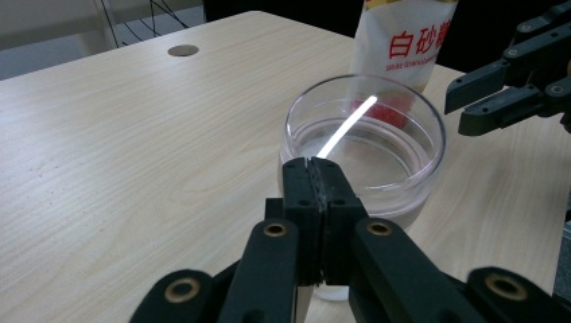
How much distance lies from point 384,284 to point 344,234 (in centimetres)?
2.3

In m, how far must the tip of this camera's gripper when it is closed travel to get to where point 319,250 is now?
0.036

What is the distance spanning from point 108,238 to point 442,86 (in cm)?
43.3

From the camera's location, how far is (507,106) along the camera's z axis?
20.1 cm

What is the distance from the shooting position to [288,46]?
0.499m

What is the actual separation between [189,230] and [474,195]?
250 millimetres

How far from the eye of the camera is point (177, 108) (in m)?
0.346

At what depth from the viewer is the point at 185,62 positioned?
436mm

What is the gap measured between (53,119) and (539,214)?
1.605 feet

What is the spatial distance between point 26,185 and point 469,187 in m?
0.395

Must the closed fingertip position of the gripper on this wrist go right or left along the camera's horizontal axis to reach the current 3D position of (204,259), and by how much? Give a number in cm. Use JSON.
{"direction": "left", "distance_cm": 6.8}

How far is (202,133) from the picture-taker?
0.313 meters

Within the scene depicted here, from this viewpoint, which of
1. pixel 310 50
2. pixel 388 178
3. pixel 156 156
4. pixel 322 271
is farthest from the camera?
pixel 310 50

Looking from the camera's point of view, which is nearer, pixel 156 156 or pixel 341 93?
pixel 341 93

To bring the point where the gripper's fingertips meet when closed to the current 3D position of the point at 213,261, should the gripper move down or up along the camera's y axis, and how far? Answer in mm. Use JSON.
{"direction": "down", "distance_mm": 64}

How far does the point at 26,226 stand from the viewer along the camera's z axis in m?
0.221

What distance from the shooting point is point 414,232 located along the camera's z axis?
0.232 m

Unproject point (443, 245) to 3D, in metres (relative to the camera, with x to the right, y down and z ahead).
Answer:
(0.122, 0.065, 0.225)

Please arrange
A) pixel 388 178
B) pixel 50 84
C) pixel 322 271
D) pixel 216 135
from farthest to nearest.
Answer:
pixel 50 84
pixel 216 135
pixel 388 178
pixel 322 271

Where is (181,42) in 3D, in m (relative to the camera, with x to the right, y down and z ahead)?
(-0.177, -0.202, 0.492)

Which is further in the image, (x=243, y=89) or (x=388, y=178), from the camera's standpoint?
(x=243, y=89)

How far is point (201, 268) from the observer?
20.4cm

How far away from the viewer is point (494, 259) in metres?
0.218

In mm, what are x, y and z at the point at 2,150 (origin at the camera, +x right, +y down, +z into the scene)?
(-273, -11, 280)

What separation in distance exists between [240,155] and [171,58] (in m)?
0.252

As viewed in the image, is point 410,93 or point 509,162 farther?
point 509,162

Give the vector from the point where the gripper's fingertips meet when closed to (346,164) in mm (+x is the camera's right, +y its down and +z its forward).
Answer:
(25, -6, 53)
